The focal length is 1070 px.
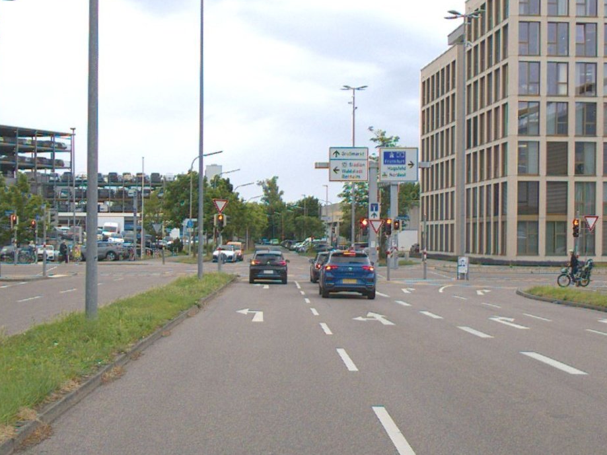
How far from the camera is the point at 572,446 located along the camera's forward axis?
8.53 metres

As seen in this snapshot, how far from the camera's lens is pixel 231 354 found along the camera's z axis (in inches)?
598

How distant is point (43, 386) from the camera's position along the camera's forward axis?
31.1 feet

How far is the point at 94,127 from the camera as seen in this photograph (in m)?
17.1

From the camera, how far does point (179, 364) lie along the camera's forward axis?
540 inches

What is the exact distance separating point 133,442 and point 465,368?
665 centimetres

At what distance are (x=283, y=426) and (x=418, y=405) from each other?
183cm

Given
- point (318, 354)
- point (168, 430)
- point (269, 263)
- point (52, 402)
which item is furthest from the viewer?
point (269, 263)

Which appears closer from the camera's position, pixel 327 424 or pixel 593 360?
pixel 327 424

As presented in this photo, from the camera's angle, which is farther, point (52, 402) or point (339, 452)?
point (52, 402)

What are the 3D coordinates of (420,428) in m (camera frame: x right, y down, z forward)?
(1.02, 1.68, 9.30)

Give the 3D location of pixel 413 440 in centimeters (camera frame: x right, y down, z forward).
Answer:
(89, 164, 855)

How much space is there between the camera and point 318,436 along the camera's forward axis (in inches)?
343

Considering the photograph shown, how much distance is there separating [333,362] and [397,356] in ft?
4.75

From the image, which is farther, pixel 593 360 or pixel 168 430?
pixel 593 360

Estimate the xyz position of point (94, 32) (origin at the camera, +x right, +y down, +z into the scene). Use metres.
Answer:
(-3.35, -2.98, 17.09)

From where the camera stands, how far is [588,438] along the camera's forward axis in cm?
873

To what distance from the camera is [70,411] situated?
387 inches

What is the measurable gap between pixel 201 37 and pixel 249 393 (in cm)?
3139

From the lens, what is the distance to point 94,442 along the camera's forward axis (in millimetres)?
8355

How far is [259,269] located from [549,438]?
3890 centimetres

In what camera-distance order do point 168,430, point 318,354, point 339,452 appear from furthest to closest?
point 318,354
point 168,430
point 339,452

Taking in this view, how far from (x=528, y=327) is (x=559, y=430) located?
13.6 m
